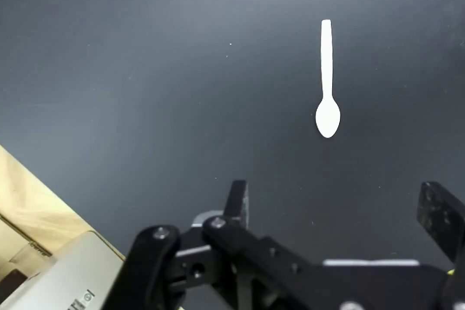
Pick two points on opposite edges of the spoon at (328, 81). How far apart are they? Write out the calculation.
Real size ≈ 14.8 cm
Edges: (328, 19), (328, 137)
Size in pixels = 137 − 19 = 118 px
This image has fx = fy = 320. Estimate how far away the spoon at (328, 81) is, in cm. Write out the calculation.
Distance from the camera = focal length × real size ÷ size in pixels = 320 × 14.8 ÷ 118 = 40.1 cm
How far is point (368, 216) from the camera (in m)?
0.479
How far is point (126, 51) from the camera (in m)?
0.403
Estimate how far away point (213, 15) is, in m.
0.384
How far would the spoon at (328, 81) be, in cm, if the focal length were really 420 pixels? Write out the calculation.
Distance from the camera = focal length × real size ÷ size in pixels = 420 × 14.8 ÷ 118 = 52.7 cm
